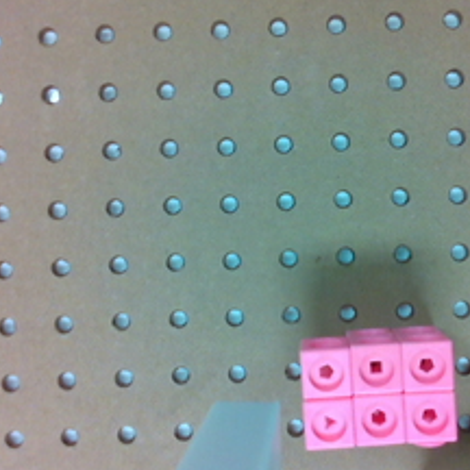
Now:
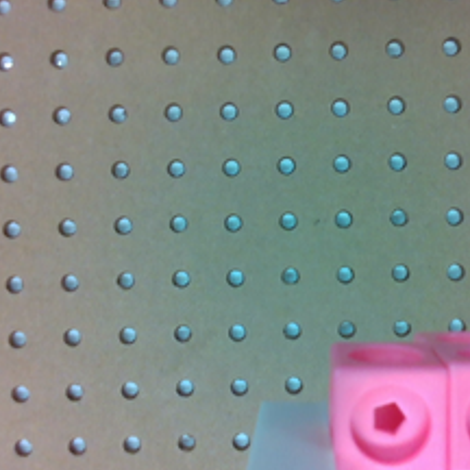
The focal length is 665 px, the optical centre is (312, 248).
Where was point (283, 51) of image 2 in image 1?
[282, 84]
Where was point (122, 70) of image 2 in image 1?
[116, 106]
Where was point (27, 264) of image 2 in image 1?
[19, 305]
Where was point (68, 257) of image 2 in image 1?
[62, 298]
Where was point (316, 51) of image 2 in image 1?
[315, 84]
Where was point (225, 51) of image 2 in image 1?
[221, 85]
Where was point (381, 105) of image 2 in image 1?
[383, 139]
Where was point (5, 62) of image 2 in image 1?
out of view
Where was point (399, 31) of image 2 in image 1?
[400, 63]
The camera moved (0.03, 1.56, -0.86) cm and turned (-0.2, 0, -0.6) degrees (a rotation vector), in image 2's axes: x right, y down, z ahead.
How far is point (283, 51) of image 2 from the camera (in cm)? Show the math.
Same point in image 1: (282, 84)
Lens distortion: small
Corrected for the turn = (282, 84) rotated by (0.2, 0, 0.6) degrees = (284, 81)
Parallax in y = 81 - 51 = 30 px
Pixels from centre = 81 - 248 = -167 px
Depth = (focal length · move down - pixels from centre · move ahead) / parallax = (665 · 1.56 - (-167) · (-0.86)) / 30 = (1037.4 - 143.62) / 30 = 893.78 / 30 = 29.8 cm
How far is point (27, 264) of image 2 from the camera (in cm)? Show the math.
Same point in image 1: (19, 305)
Lens distortion: small
Corrected for the turn = (19, 305) rotated by (0.2, 0, 0.6) degrees = (19, 300)
Parallax in y = 300 - 264 = 36 px
Pixels from centre = 300 - 248 = 52 px
Depth = (focal length · move down - pixels from centre · move ahead) / parallax = (665 · 1.56 - 52 · (-0.86)) / 36 = (1037.4 - (-44.72)) / 36 = 1082.12 / 36 = 30.1 cm
